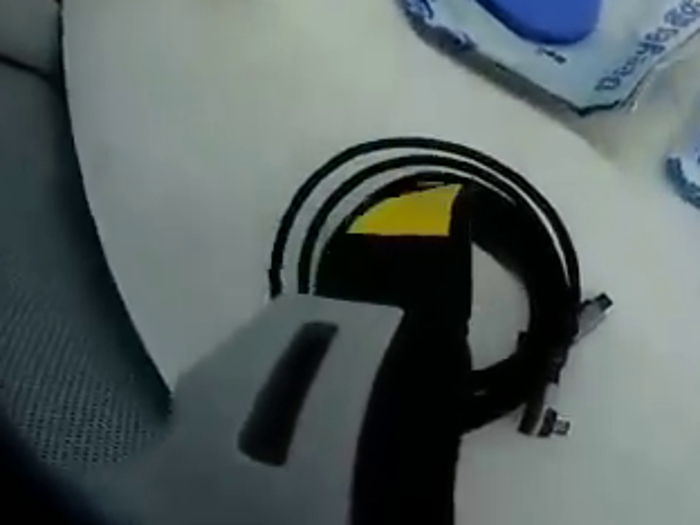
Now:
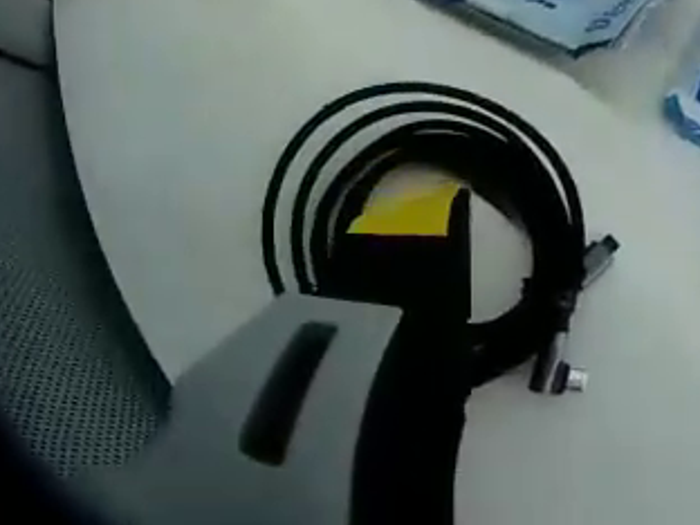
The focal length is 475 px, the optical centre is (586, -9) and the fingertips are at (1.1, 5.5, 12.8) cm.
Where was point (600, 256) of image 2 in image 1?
[593, 313]
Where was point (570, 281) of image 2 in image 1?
[563, 338]
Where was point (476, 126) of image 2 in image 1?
[478, 182]
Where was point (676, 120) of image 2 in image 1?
[678, 182]
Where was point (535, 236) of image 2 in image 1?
[532, 292]
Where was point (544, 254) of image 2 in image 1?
[539, 310]
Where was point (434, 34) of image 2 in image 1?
[442, 83]
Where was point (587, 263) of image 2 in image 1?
[580, 319]
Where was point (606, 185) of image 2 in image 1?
[605, 246]
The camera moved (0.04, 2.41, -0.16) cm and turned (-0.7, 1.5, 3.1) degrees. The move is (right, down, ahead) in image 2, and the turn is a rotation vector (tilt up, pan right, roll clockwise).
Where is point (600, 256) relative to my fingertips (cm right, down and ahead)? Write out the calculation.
In image 1: (593, 313)
Lens distortion: too large to triangulate
Depth by eye ≈ 15.1 cm
Right of the camera ≈ 0.5 cm
Down from the camera ≈ 9.5 cm
Offset = (right, down, depth) - fingertips = (0.5, 9.5, 15.1) - (1.1, 5.5, 12.8) = (-0.6, 4.0, 2.3) cm
Would closing now pinch that exact spot? no
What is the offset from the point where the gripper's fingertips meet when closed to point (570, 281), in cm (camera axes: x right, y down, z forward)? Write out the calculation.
In image 1: (563, 338)
Lens distortion: too large to triangulate
Depth by eye ≈ 13.4 cm
Right of the camera ≈ -0.5 cm
Down from the camera ≈ 9.5 cm
Offset = (right, down, depth) - fingertips = (-0.5, 9.5, 13.4) - (1.1, 5.5, 12.8) = (-1.6, 4.0, 0.6) cm
Would closing now pinch that exact spot? no
